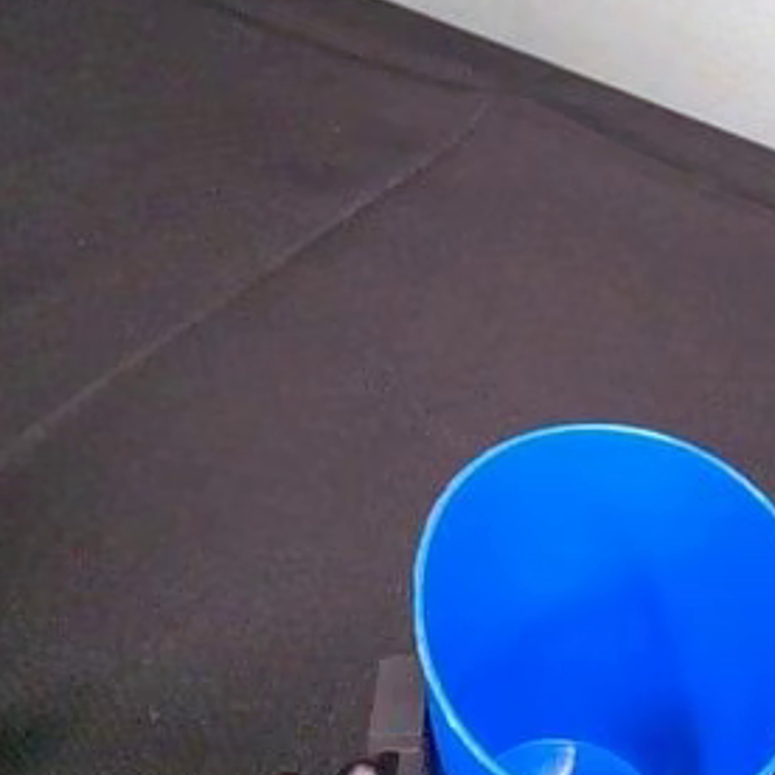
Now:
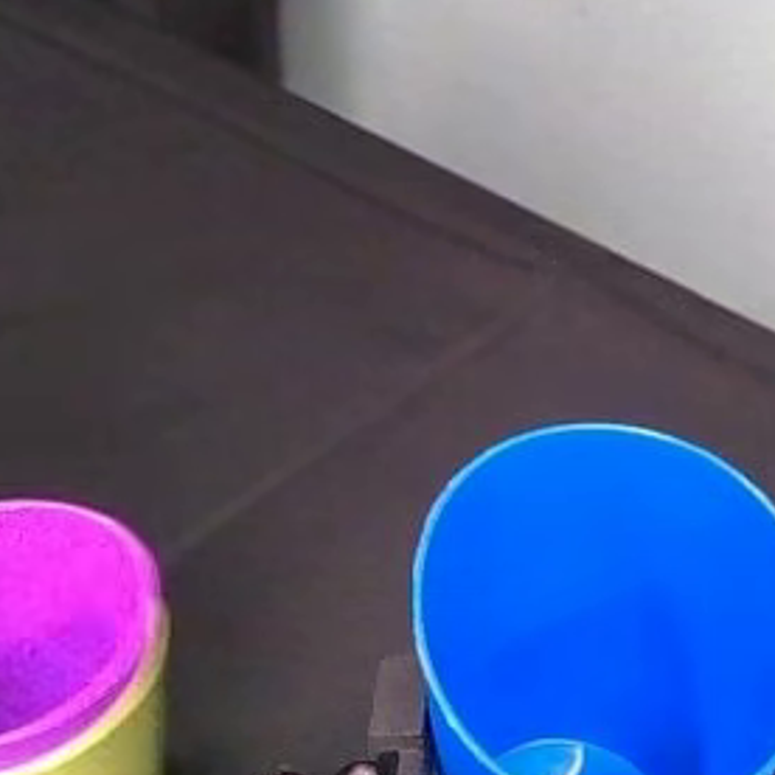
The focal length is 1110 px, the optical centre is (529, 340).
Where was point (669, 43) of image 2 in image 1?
out of view
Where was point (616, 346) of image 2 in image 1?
[572, 171]
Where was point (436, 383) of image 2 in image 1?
[353, 225]
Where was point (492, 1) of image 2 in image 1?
out of view
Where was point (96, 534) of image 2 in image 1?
out of view
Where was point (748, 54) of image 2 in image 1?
out of view
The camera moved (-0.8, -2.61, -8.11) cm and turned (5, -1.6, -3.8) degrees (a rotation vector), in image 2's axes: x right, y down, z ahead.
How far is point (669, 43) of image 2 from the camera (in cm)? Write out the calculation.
Match in image 1: out of view, so can't triangulate
Estimated depth ≈ 77.6 cm
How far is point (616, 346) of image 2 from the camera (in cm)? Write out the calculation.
Match in image 1: (572, 171)
Lens distortion: small
With the camera's turn undone = (572, 171) rotated by (-5, 1.6, 3.8) degrees = (610, 273)
Disparity in y = 273 − 346 = -73 px
Pixels from centre = 273 − 340 = -67 px
Depth = (focal length × move down − pixels from centre × move ahead) ÷ disparity = (1110 × (-2.61) − (-67) × (-8.11)) ÷ (-73) = (-2897.1 − 543.37) ÷ (-73) = -3440.47 ÷ (-73) = 47.1 cm
